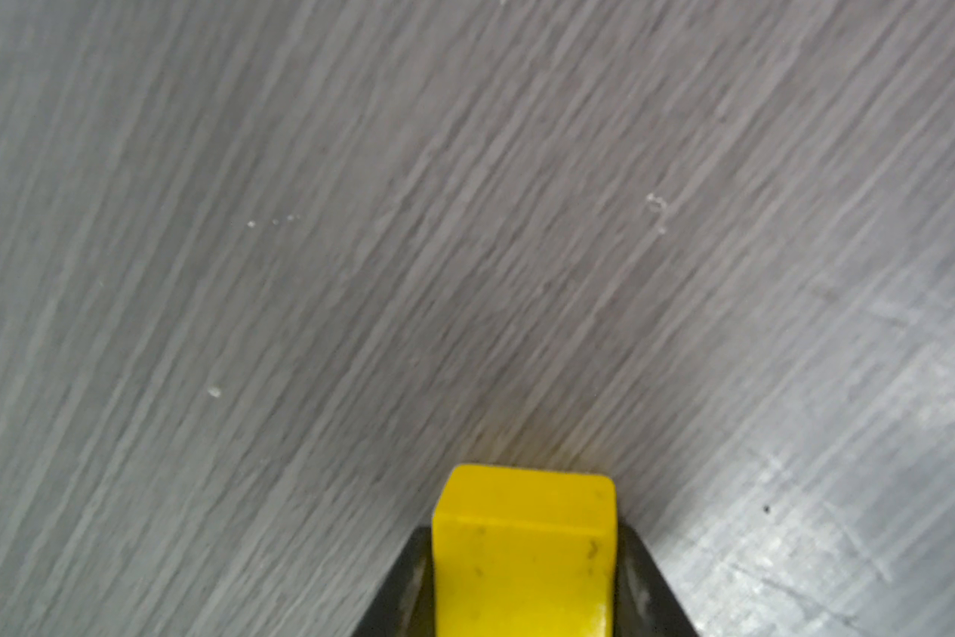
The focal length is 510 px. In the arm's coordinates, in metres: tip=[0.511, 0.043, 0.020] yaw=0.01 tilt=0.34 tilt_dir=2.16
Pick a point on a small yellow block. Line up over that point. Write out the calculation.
Small yellow block: at (525, 529)
Where the gripper would land: (539, 549)
Gap right in the picture ≈ 0.000 m
Gap up in the picture ≈ 0.014 m
Picture right, in the arm's axes = (cos(yaw), sin(yaw)) = (cos(0.01), sin(0.01)) = (1.000, 0.010)
Picture up, in the arm's axes = (-sin(yaw), cos(yaw)) = (-0.010, 1.000)
Move = gap right * picture right + gap up * picture up = 0.000 * (1.000, 0.010) + 0.014 * (-0.010, 1.000) = (0.000, 0.014) m
Goal = tip + move = (0.511, 0.043) + (0.000, 0.014) = (0.511, 0.057) m
Length of the move = sqrt(0.000^2 + 0.014^2) = 0.014 m
Lined up to begin with (within 0.02 m)? 0.014 < 0.02, so yes
